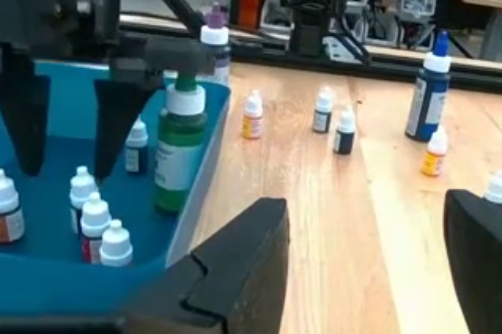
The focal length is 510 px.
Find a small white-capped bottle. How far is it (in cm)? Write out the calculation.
Pixel: (7, 222)
Opposite edges: (0, 168), (9, 242)
Span in the image = √((9 - 0)² + (242 - 168)²) = 75 px
Real span ≈ 4.8 cm
Distance = focal length × real span / span in the image = 510 × 4.8 / 75 = 32.6 cm
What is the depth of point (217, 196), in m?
0.41
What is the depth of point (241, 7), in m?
2.64
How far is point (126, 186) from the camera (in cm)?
40.1
